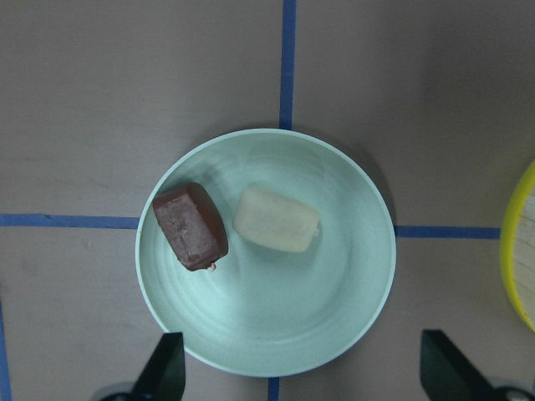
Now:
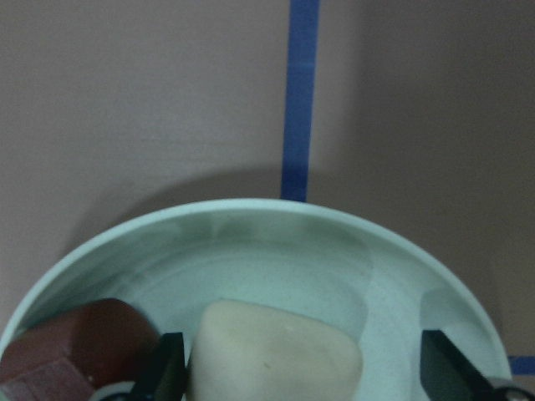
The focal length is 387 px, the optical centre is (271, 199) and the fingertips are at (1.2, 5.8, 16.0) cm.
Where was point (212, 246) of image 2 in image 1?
[246, 161]
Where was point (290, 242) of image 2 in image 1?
[284, 158]
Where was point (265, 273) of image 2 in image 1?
[272, 176]
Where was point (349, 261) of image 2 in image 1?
[312, 168]
